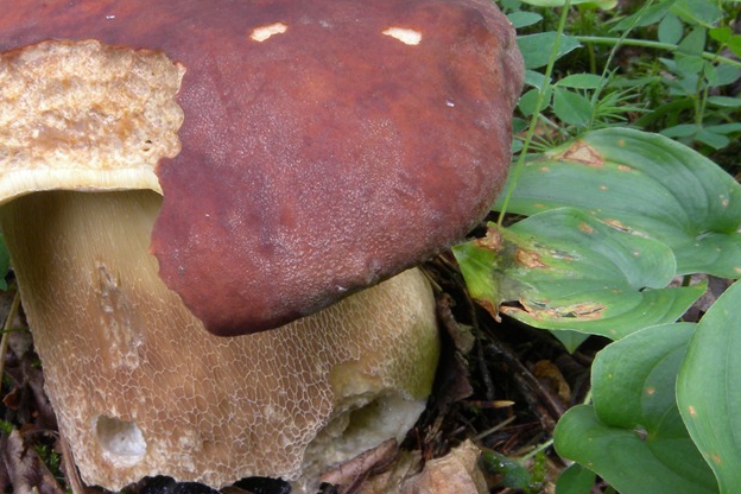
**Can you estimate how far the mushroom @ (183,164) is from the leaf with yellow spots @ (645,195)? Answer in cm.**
11.3 centimetres

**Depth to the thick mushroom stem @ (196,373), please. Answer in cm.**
22.7 centimetres

